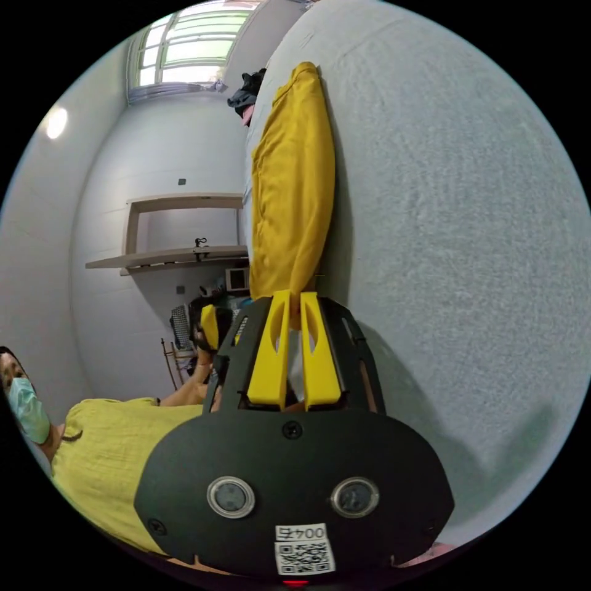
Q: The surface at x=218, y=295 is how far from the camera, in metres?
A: 2.23
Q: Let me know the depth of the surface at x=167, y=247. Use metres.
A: 2.65
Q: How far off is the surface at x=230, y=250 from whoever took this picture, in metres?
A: 1.81
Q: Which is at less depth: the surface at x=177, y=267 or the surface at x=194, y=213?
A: surface at x=177, y=267
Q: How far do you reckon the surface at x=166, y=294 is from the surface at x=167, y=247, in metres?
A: 1.04
